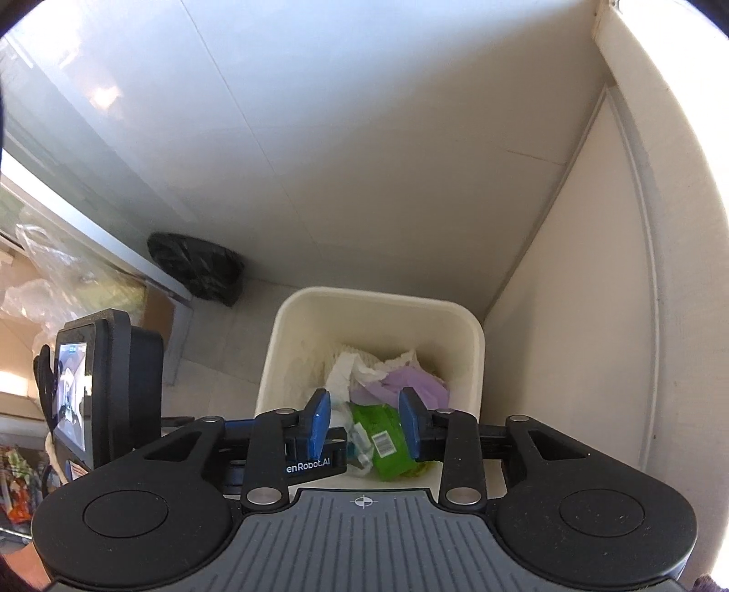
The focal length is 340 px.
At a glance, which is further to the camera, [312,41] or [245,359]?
[245,359]

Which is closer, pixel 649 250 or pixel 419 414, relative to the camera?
pixel 419 414

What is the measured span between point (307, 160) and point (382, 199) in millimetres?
106

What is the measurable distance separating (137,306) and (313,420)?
87.3 cm

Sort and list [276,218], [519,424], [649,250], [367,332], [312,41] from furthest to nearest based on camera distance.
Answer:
[276,218] > [367,332] > [312,41] > [649,250] > [519,424]

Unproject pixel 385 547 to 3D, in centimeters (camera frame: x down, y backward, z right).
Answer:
(3.7, -4.6, 0.3)

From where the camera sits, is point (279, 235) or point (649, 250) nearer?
point (649, 250)

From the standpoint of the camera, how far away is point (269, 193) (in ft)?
1.498

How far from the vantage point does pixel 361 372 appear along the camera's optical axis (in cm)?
49.4

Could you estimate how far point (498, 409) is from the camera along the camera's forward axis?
414mm

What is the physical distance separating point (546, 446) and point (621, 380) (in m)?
0.127

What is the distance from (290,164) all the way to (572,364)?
14.82 inches

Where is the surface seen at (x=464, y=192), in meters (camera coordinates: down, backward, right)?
(-0.142, -0.347, 0.111)

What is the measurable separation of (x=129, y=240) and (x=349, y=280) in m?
0.661

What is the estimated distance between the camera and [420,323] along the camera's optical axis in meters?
0.397

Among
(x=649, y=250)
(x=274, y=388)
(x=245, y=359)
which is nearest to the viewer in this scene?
(x=649, y=250)

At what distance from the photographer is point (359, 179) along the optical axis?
0.378 meters

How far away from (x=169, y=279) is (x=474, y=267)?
0.780 metres

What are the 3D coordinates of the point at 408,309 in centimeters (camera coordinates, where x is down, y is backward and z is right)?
(-1.1, -37.8, 4.8)

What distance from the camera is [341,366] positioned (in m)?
0.516

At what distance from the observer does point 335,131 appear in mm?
309

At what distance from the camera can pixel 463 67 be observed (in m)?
0.198

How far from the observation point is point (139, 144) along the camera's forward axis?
14.57 inches
